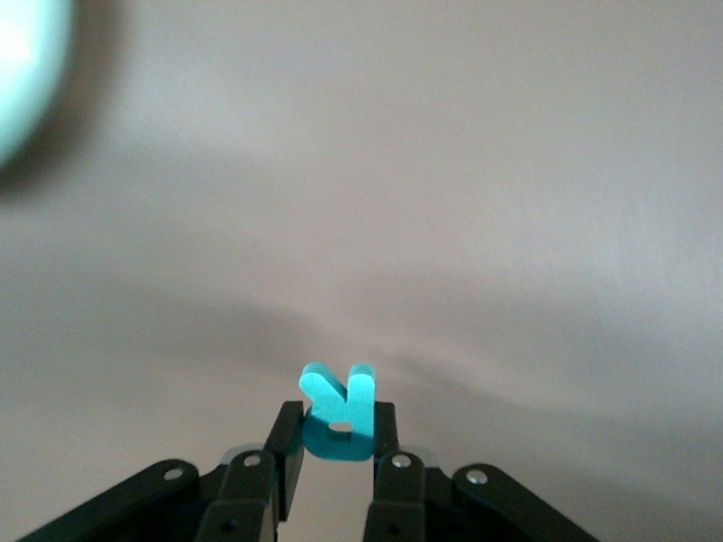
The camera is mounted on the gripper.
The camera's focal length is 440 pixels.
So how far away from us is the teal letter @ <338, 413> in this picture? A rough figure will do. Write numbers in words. Fourteen centimetres.
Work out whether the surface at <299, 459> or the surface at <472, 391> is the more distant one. The surface at <472, 391>.
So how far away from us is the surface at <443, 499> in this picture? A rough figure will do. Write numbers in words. Eleven centimetres.
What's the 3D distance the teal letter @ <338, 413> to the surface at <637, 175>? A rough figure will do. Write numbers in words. Eighteen centimetres.
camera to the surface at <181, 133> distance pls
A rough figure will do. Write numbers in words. Twenty-one centimetres.
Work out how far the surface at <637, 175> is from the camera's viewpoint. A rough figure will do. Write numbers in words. Twenty-one centimetres.
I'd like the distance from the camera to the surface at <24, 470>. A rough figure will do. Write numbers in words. Twenty-four centimetres.
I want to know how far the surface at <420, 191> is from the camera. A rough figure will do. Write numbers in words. Twenty-one centimetres.
